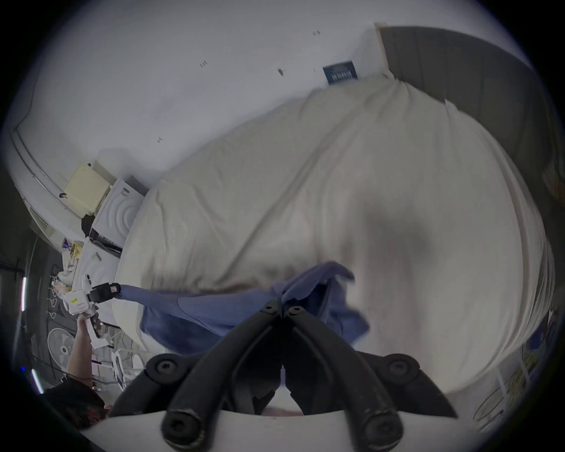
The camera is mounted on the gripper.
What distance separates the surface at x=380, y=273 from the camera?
Depth: 214 mm.
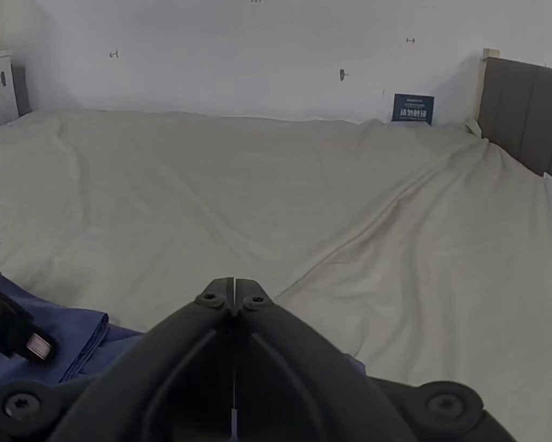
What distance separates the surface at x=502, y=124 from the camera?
Depth: 842 mm.
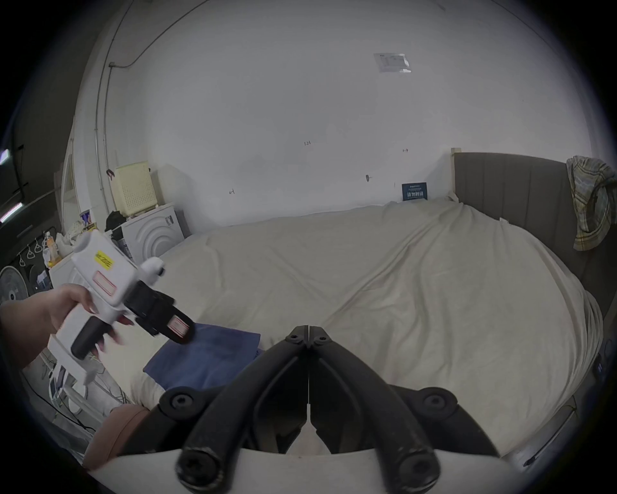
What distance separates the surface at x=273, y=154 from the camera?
Depth: 1114 mm.
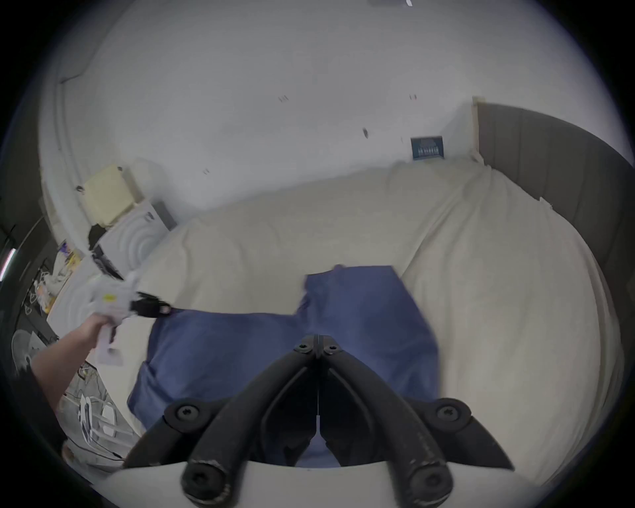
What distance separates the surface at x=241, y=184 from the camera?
Depth: 1031 mm.
